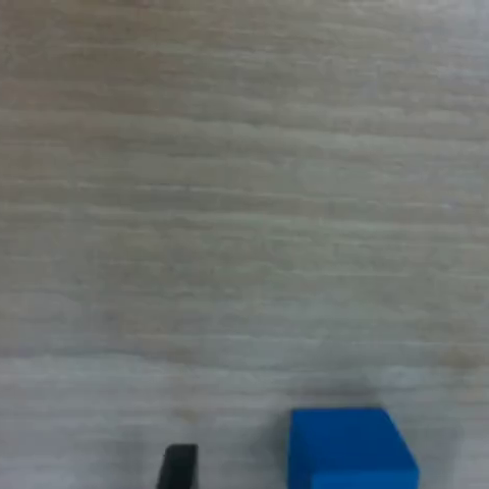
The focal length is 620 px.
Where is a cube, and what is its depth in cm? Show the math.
Location: (342, 448)
Endpoints: (289, 448), (408, 448)
Apparent span = 408 - 289 = 119 px
Actual span ≈ 3.1 cm
Distance from the camera = focal length * actual span / apparent span = 620 * 3.1 / 119 = 16.2 cm
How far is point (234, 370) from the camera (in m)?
0.161
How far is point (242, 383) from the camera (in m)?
0.162
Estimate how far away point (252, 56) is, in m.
0.138
